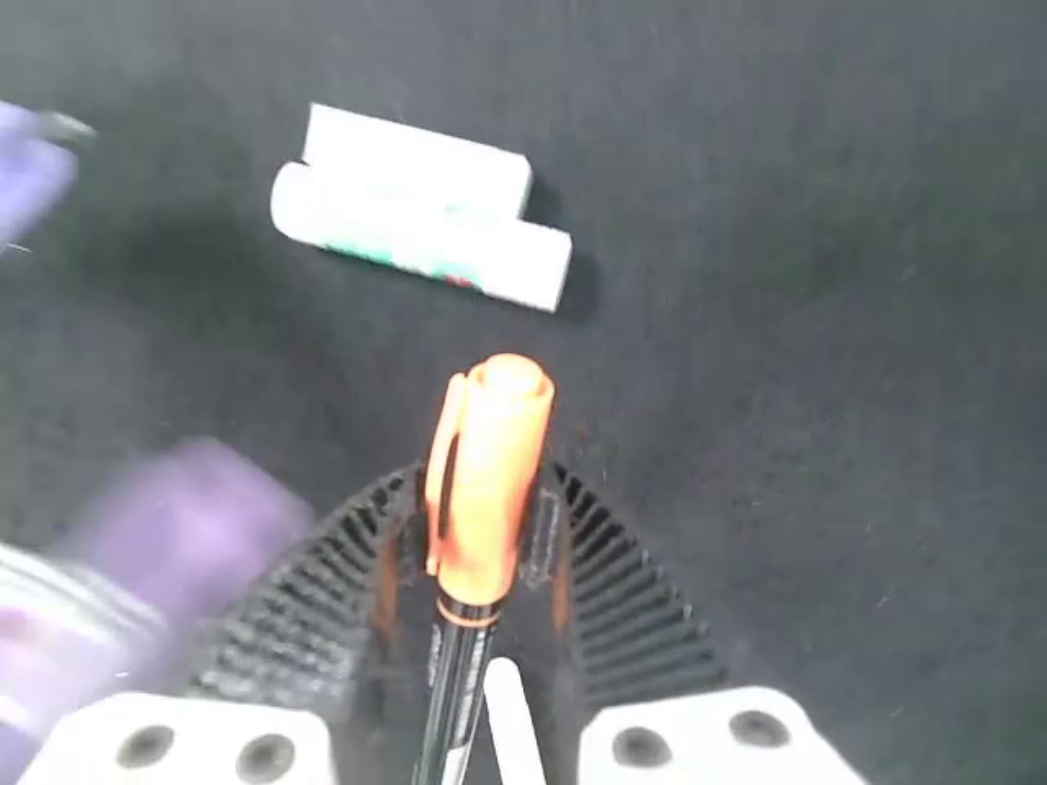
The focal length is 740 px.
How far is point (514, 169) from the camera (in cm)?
21.5
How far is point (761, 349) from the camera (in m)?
0.207
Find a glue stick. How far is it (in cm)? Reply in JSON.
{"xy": [417, 252], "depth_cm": 21.8}
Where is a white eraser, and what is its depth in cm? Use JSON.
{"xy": [417, 159], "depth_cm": 22.0}
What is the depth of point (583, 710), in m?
0.081
